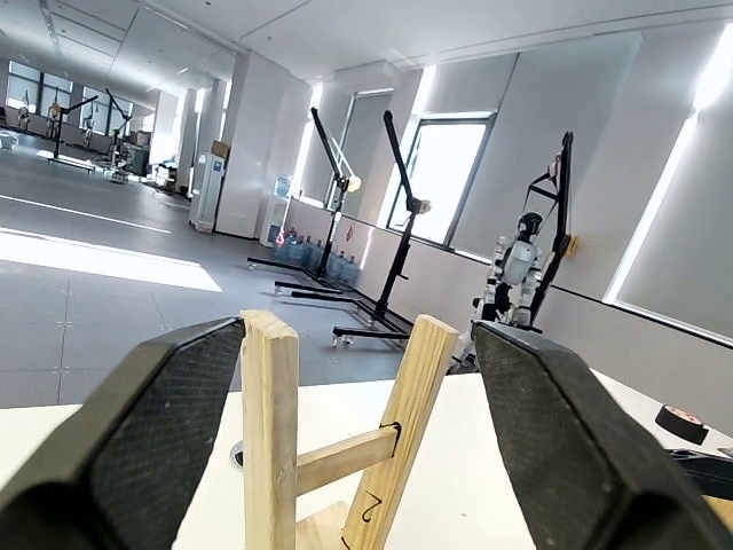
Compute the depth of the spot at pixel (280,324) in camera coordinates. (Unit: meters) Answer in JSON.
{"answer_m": 0.169}

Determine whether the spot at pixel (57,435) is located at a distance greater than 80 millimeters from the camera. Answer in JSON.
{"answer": false}

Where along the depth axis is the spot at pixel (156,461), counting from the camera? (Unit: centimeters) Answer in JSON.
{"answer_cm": 6.0}

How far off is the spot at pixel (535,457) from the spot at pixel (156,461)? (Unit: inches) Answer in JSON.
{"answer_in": 2.7}

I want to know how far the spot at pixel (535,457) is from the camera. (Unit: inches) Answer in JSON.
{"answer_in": 2.6}

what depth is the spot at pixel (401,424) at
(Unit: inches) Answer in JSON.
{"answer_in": 10.8}

